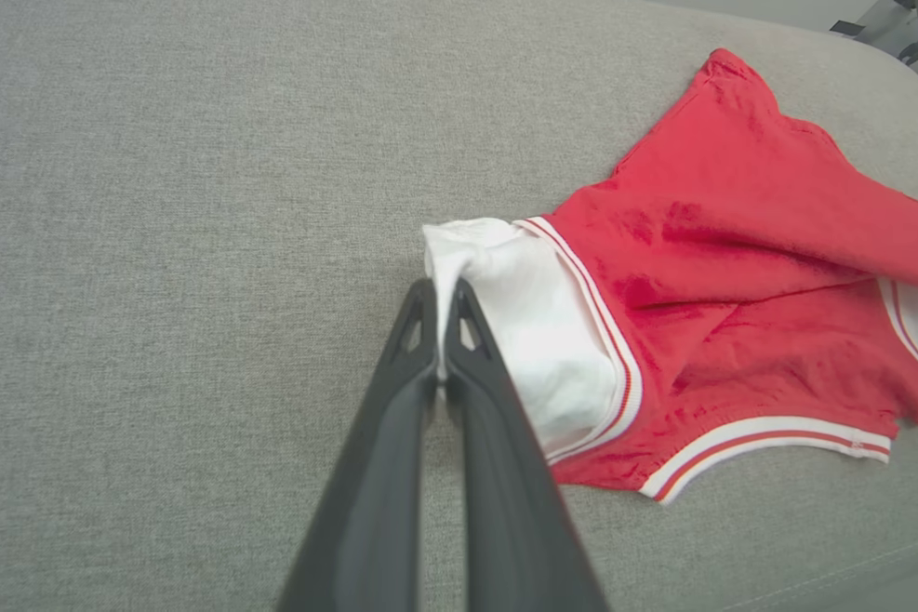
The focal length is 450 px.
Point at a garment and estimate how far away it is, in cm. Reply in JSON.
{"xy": [773, 297], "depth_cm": 26.1}
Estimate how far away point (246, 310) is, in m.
0.21
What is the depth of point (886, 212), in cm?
29.6
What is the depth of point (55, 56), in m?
0.26
